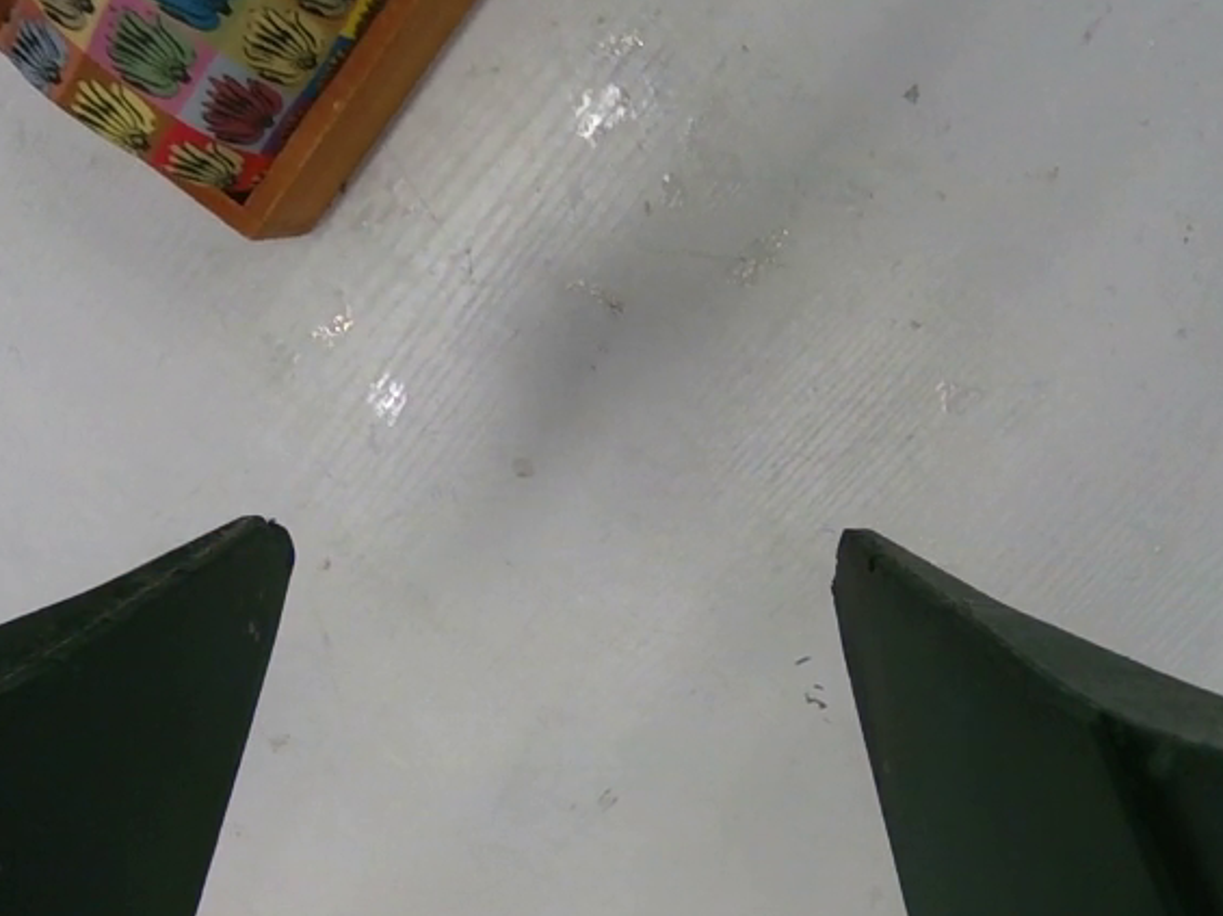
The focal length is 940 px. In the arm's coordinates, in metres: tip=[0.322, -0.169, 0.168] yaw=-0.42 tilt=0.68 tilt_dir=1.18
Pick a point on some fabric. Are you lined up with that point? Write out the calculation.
Fabric: pixel (193, 9)
Spot straight below the gripper: (590, 389)
Gap right in the image ≈ -0.084 m
Gap up in the image ≈ 0.098 m
Image right, in the arm's axes = (cos(yaw), sin(yaw)) = (cos(-0.42), sin(-0.42)) = (0.913, -0.408)
Image up, in the arm's axes = (-sin(yaw), cos(yaw)) = (0.408, 0.913)
Move = gap right × image right + gap up × image up = -0.084 × (0.913, -0.408) + 0.098 × (0.408, 0.913) = (-0.037, 0.124) m
Goal = tip + move = (0.322, -0.169) + (-0.037, 0.124) = (0.285, -0.045) m
Length of the move = √((-0.037)² + 0.124²) = 0.129 m
Lined up (within 0.02 m)? 0.129 ≥ 0.02, so no
